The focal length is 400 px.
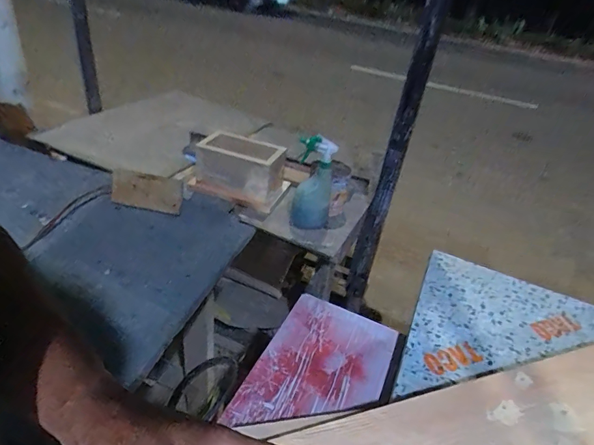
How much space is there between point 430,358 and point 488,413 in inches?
6.85

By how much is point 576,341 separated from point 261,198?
0.856 metres

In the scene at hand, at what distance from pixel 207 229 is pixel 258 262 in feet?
3.825

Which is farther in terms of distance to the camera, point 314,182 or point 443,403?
point 314,182

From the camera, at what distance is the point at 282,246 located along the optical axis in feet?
6.584

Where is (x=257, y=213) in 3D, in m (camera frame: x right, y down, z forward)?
(-0.123, -0.027, 1.233)

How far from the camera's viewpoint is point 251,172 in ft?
3.989

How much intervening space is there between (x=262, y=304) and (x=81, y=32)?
1501 mm

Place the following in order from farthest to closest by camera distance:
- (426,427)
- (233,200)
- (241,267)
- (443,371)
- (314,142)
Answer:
(241,267) > (233,200) > (314,142) > (443,371) > (426,427)

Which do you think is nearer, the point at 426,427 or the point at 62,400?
the point at 62,400

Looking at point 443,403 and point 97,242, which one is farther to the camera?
point 97,242

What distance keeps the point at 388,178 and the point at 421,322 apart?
618 millimetres

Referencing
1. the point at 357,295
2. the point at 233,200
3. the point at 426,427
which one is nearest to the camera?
the point at 426,427

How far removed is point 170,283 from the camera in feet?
2.375

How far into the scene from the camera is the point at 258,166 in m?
1.200

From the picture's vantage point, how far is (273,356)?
733 millimetres

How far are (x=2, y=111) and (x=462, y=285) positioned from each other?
1781 millimetres

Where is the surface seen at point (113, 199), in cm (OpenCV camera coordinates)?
(-43.0, -5.4, 92.3)

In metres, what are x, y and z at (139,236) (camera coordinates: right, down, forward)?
(-0.333, 0.030, 0.837)

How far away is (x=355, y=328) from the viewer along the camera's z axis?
32.59 inches

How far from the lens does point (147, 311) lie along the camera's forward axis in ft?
2.199

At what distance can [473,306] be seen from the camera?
2.796 feet

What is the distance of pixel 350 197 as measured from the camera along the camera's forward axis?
143.5 centimetres
